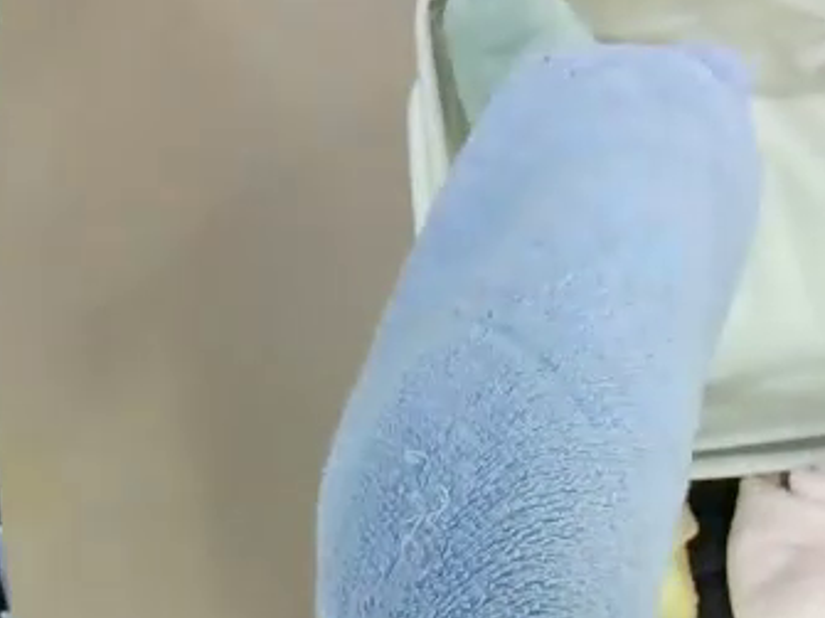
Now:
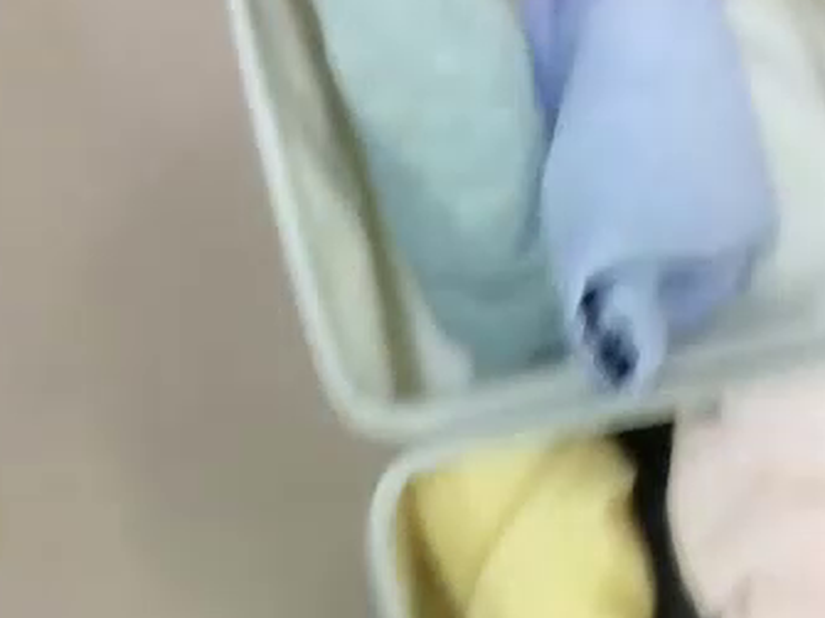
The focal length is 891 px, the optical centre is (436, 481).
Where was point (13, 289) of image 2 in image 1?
[99, 264]
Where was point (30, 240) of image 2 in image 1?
[123, 219]
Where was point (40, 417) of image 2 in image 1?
[113, 393]
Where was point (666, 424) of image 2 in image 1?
[723, 483]
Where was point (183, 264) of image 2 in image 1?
[277, 268]
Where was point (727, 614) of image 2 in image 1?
out of view
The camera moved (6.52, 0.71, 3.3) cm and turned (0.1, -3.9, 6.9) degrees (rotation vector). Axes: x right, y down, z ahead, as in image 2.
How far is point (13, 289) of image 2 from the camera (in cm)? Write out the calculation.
Same point in image 1: (99, 264)
Lens distortion: too large to triangulate
Estimated depth: about 45.7 cm
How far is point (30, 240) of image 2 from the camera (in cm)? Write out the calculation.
Same point in image 1: (123, 219)
Lens distortion: too large to triangulate
Estimated depth: about 45.4 cm
